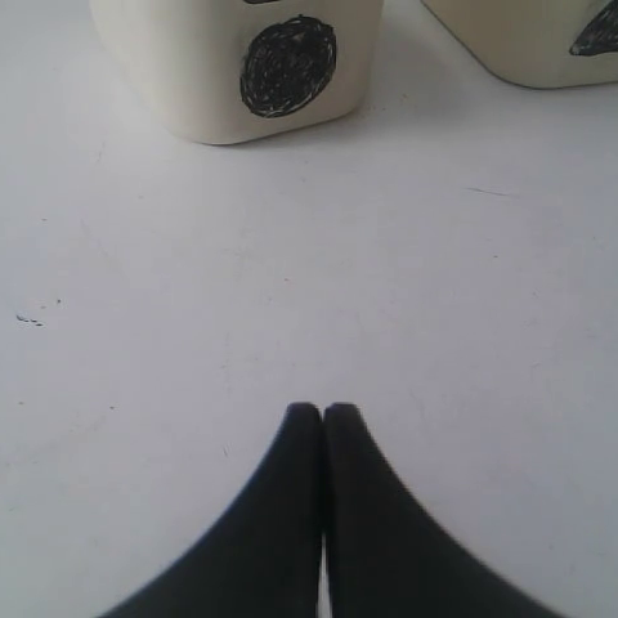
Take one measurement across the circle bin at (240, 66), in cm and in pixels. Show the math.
Real span: about 16.0 cm
Edges: (128, 72), (368, 72)
Span in the image = 368 - 128 = 240 px
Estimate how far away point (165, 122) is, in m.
0.418
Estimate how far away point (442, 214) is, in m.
0.378
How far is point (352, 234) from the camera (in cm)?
36.0
